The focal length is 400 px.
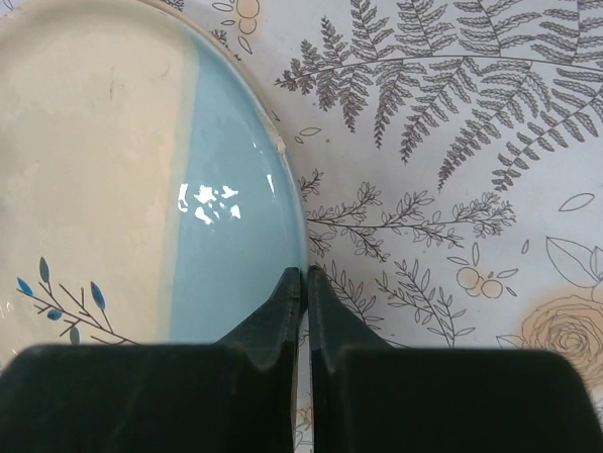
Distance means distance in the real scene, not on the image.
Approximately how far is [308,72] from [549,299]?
0.14m

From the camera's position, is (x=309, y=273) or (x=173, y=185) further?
(x=173, y=185)

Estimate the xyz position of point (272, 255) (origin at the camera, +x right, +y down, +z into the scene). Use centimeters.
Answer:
(-1.1, 1.1, 15.4)

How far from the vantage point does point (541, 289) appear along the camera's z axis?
0.515ft

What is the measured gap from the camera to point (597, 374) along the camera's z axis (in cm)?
15.6

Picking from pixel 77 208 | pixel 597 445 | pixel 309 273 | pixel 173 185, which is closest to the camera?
pixel 597 445

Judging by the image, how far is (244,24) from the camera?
173 millimetres

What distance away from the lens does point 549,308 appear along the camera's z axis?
15.7cm

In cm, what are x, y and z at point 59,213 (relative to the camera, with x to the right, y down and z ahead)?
(-11.6, -0.6, 19.0)

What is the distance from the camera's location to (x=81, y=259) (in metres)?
0.19

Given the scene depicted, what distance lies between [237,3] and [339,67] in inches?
2.12

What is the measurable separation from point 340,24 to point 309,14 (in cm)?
1.4

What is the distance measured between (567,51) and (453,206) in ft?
0.23

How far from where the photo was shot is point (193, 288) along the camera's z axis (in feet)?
0.56

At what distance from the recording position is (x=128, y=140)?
0.552 ft

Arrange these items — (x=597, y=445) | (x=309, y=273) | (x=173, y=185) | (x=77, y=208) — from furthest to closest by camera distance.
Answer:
(x=77, y=208) > (x=173, y=185) > (x=309, y=273) > (x=597, y=445)

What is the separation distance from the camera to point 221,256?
162 mm

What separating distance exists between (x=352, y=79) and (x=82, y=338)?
0.18 meters

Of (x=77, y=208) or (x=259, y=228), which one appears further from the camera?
(x=77, y=208)

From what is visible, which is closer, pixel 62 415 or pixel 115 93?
pixel 62 415

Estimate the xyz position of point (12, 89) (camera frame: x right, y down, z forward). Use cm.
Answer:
(-13.6, -6.4, 18.7)

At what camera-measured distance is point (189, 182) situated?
16.2cm

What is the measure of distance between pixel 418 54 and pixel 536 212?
0.08m
